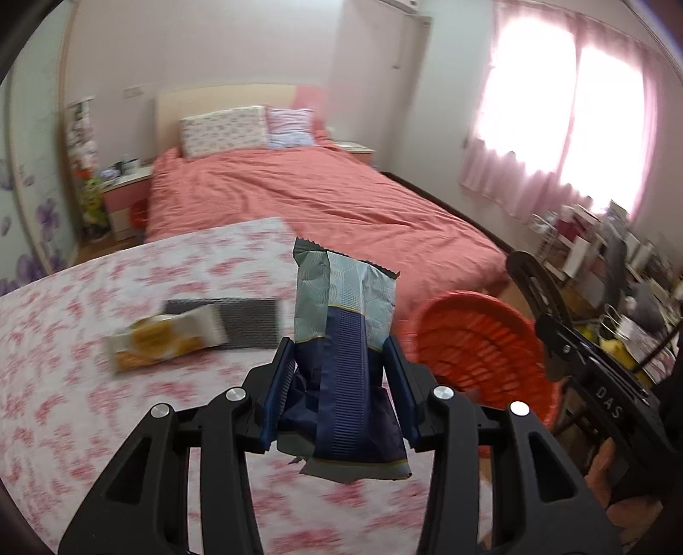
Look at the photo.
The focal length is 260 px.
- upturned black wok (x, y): Upturned black wok not visible
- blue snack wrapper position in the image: <346, 350>
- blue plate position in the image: Can't see any blue plate
